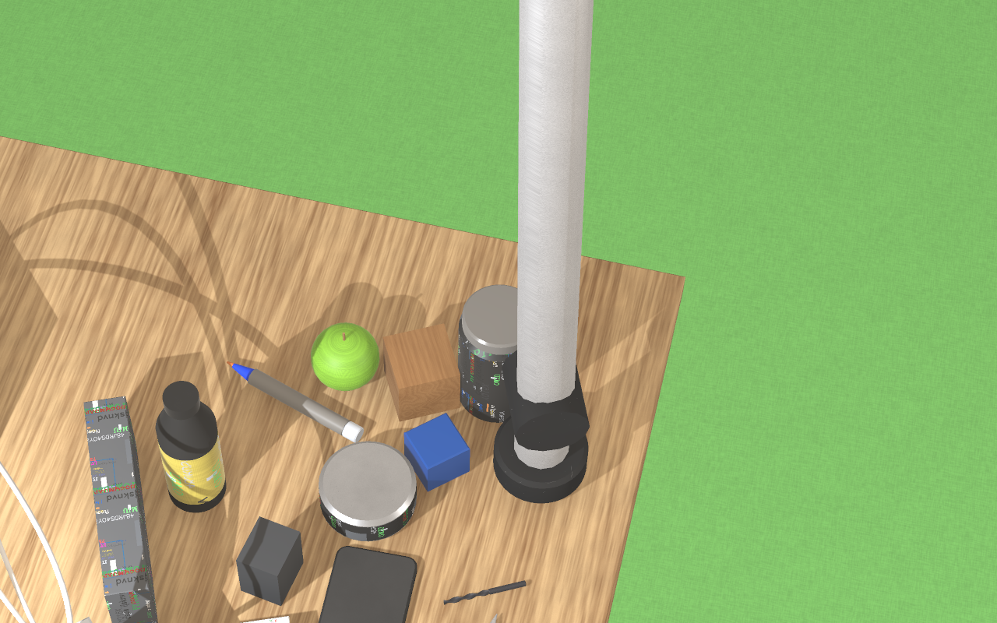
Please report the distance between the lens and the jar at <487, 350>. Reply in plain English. The depth of the jar at <487, 350> is 1.88 m.
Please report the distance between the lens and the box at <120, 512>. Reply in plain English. The depth of the box at <120, 512> is 1.82 m.
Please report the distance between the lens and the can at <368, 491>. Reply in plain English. The depth of the can at <368, 491> is 1.90 m.
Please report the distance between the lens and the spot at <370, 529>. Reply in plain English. The depth of the spot at <370, 529> is 1.89 m.
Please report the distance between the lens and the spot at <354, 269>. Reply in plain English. The depth of the spot at <354, 269> is 2.07 m.
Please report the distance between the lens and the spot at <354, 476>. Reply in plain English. The depth of the spot at <354, 476> is 1.91 m.
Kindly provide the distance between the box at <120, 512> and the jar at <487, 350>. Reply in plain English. The straight-line distance between the box at <120, 512> and the jar at <487, 350> is 0.34 m.
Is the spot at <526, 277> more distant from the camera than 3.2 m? Nope.
